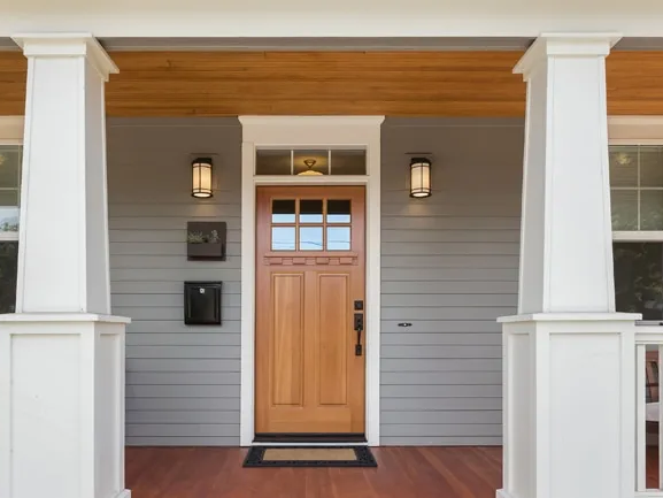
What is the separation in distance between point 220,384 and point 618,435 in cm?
284

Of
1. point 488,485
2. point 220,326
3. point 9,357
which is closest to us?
point 9,357

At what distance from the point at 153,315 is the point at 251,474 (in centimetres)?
148

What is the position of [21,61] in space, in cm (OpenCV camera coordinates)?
(-180, -109, 357)

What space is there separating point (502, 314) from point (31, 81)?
3580 millimetres

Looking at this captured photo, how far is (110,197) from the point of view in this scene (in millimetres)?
4726

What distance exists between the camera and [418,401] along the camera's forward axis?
4.76 m

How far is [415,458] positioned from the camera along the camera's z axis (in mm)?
4378

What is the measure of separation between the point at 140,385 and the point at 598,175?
349 cm

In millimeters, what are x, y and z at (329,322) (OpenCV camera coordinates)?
(-19, 568, 4830)

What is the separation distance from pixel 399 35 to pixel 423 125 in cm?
194

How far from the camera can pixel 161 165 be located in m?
4.77

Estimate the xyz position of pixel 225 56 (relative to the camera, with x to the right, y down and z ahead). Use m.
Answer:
(-0.61, -1.10, 3.57)

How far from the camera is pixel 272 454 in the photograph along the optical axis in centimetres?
435

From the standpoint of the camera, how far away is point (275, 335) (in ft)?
15.8

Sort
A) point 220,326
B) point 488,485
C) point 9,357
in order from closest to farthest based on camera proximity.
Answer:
1. point 9,357
2. point 488,485
3. point 220,326

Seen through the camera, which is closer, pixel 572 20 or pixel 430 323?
pixel 572 20

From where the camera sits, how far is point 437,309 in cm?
480

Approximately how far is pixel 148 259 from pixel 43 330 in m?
2.06

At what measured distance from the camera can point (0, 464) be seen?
2684 mm

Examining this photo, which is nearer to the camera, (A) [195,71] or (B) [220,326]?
(A) [195,71]

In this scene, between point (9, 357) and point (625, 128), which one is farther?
point (625, 128)

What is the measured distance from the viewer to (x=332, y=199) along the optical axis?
193 inches
